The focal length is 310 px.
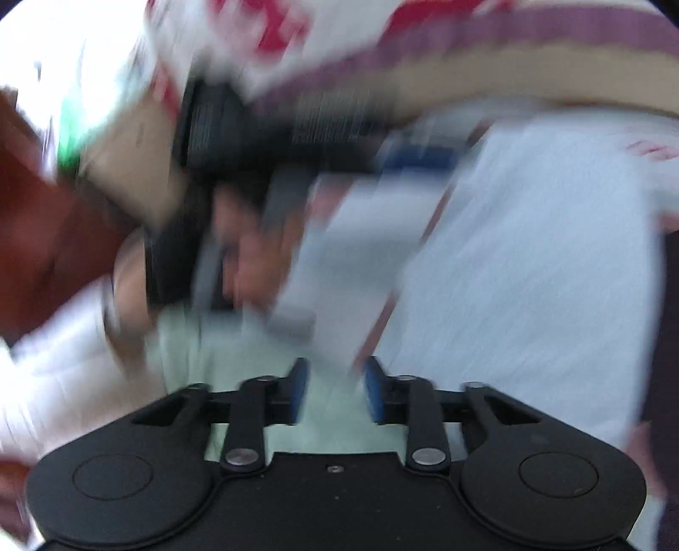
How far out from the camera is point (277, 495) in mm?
47

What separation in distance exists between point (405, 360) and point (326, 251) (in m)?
0.158

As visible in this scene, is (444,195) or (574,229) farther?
(444,195)

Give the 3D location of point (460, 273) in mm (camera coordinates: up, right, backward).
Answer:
(14, 93, -219)

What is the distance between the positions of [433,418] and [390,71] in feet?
1.542

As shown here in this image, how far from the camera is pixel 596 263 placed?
0.493ft

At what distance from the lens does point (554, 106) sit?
25.4 cm

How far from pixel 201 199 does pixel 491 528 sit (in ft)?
0.636

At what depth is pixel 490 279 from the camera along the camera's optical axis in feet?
0.657

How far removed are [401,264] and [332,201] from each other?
161 millimetres

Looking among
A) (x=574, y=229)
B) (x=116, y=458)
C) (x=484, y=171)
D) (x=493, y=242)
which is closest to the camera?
(x=116, y=458)

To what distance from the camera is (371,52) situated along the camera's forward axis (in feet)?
1.160

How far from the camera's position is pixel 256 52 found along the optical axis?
1.464 ft

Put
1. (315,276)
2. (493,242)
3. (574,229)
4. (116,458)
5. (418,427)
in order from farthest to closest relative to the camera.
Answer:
(315,276) → (493,242) → (574,229) → (418,427) → (116,458)

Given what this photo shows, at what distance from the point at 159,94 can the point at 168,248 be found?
0.815 m

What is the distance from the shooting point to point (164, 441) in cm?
5.6

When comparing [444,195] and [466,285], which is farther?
[444,195]

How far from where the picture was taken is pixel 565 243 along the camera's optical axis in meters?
0.170

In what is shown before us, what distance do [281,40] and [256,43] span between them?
6.3cm

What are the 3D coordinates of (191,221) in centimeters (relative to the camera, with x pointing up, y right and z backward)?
(4.4, -8.7, -17.3)

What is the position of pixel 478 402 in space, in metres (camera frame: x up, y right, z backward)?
(-0.030, 0.039, -0.076)

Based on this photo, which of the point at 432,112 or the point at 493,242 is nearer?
the point at 493,242

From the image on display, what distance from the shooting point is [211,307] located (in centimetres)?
19.3
